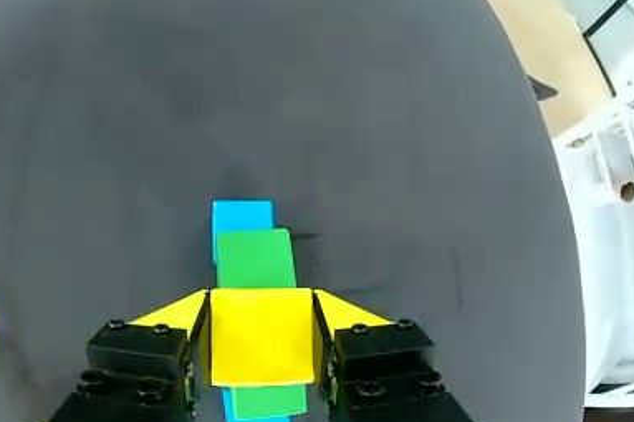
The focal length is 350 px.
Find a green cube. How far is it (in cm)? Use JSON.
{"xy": [254, 258], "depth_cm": 13.3}
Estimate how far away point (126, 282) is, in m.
0.171
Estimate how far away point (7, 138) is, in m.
0.187
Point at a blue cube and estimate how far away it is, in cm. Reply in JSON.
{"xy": [232, 214], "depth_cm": 16.8}
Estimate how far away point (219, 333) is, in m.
0.110
